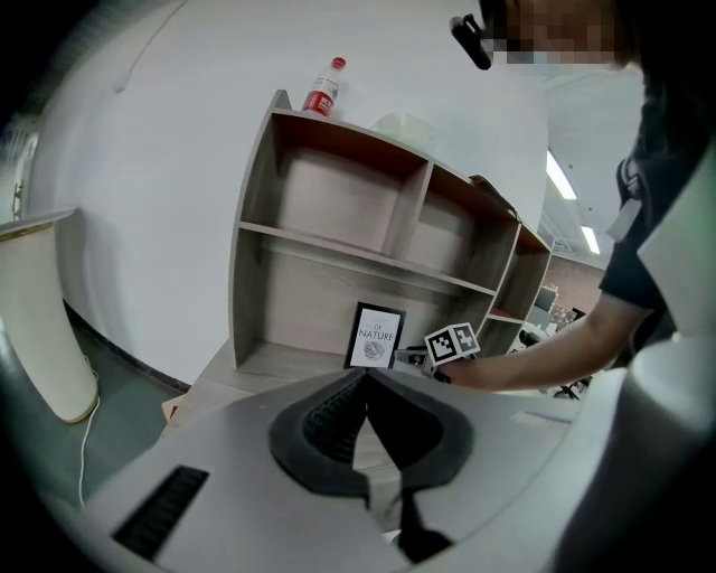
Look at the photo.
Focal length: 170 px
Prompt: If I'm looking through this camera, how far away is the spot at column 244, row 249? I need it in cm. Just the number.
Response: 29.3

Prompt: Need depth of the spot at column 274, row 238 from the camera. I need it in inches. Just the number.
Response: 14.9

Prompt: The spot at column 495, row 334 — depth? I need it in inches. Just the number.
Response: 23.0

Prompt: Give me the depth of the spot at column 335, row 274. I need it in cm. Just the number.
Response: 44.5

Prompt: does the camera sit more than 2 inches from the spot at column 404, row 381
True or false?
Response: True

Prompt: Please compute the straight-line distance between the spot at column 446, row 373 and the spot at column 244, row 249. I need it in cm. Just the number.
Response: 48.1

